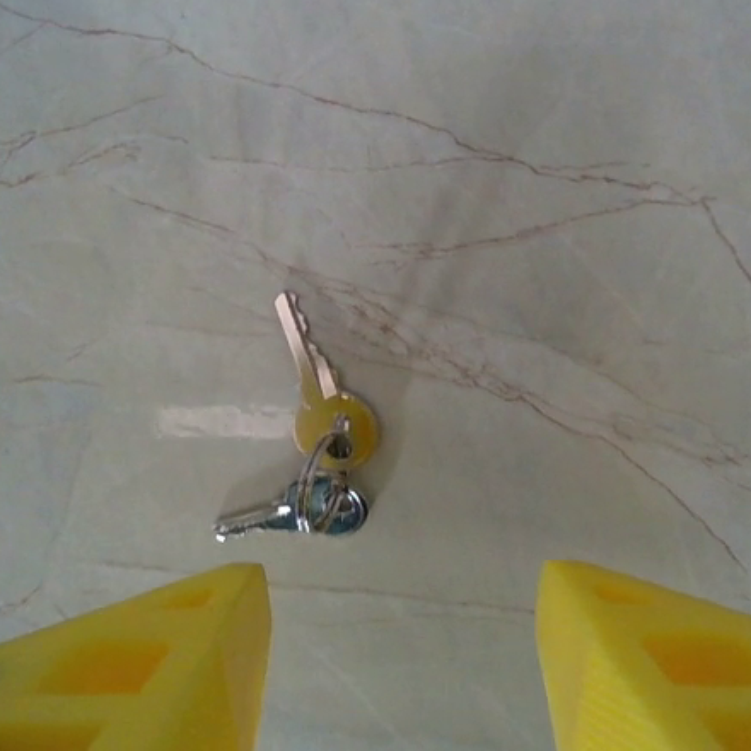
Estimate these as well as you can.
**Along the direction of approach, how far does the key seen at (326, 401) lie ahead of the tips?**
About 25 millimetres.

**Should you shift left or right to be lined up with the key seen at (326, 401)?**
Left.

